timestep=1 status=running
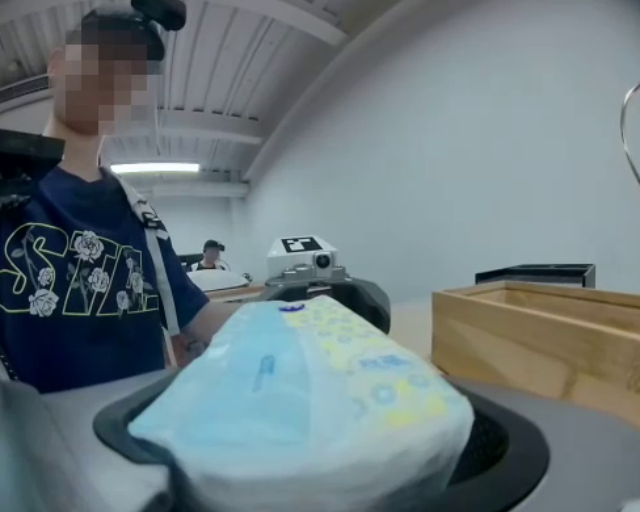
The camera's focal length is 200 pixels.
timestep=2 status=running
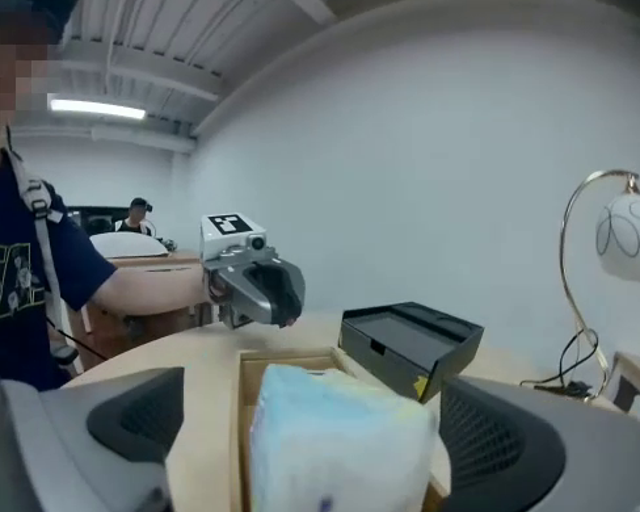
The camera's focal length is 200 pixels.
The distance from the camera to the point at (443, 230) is 2.8 ft.
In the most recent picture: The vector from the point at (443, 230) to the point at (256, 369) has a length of 3.1 ft.
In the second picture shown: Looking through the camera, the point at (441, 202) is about 2.8 ft away.
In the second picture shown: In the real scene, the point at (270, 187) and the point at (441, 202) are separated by 4.1 ft, point to point.
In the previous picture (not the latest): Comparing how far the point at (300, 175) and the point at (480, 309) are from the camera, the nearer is the point at (480, 309).
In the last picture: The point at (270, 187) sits 5.2 ft from the camera.
